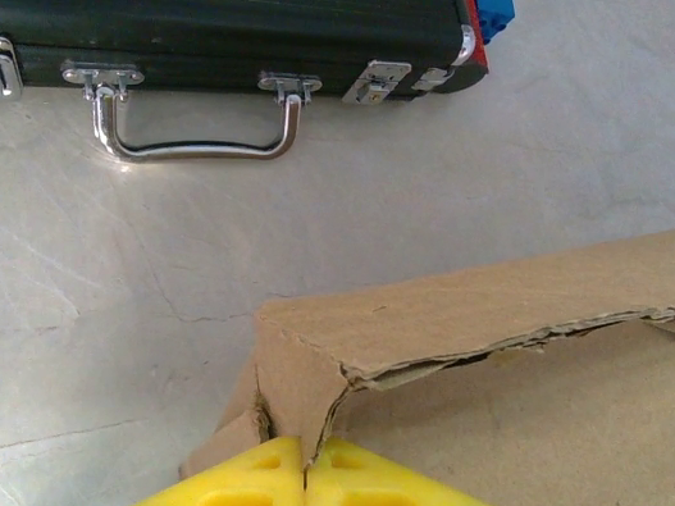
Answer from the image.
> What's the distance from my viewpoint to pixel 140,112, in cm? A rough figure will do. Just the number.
27
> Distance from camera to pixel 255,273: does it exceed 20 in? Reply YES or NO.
NO
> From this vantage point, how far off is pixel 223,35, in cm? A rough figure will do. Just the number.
23
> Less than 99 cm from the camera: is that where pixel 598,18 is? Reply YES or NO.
YES
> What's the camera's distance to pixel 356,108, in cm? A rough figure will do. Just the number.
32
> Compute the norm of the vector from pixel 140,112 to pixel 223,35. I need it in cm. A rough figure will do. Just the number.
7
